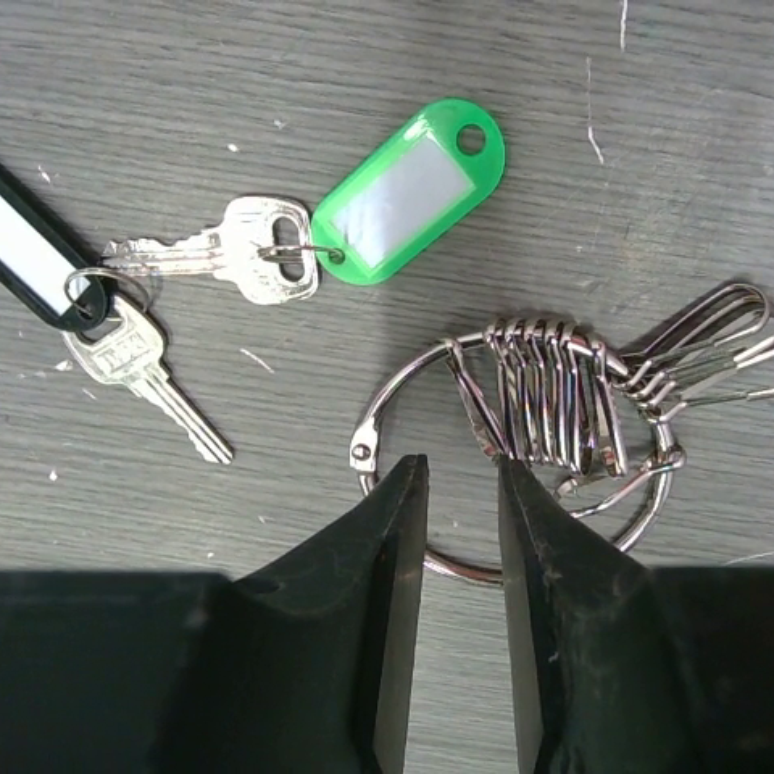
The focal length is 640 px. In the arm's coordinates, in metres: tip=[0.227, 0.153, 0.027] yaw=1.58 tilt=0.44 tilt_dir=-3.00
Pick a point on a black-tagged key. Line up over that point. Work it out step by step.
Black-tagged key: pixel (15, 237)
Spot straight below the gripper: (466, 432)
Offset right in the image ≈ -0.104 m
Offset up in the image ≈ 0.052 m
Image right, in the arm's axes = (cos(yaw), sin(yaw)) = (cos(1.58), sin(1.58)) = (-0.009, 1.000)
Image up, in the arm's axes = (-sin(yaw), cos(yaw)) = (-1.000, -0.009)
Move = offset right * image right + offset up * image up = -0.104 * (-0.009, 1.000) + 0.052 * (-1.000, -0.009) = (-0.051, -0.104) m
Target = tip + move = (0.227, 0.153) + (-0.051, -0.104) = (0.176, 0.049) m
Length of the move = sqrt((-0.051)^2 + (-0.104)^2) = 0.116 m
Lined up before the move (within 0.02 m)? 0.116 >= 0.02, so no
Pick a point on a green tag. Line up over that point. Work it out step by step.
Green tag: pixel (423, 181)
Spot straight below the gripper: (466, 432)
Offset right in the image ≈ -0.008 m
Offset up in the image ≈ 0.064 m
Image right, in the arm's axes = (cos(yaw), sin(yaw)) = (cos(1.58), sin(1.58)) = (-0.009, 1.000)
Image up, in the arm's axes = (-sin(yaw), cos(yaw)) = (-1.000, -0.009)
Move = offset right * image right + offset up * image up = -0.008 * (-0.009, 1.000) + 0.064 * (-1.000, -0.009) = (-0.064, -0.009) m
Target = tip + move = (0.227, 0.153) + (-0.064, -0.009) = (0.163, 0.144) m
Length of the move = sqrt((-0.064)^2 + (-0.009)^2) = 0.065 m
Lined up before the move (within 0.02 m)? 0.065 >= 0.02, so no
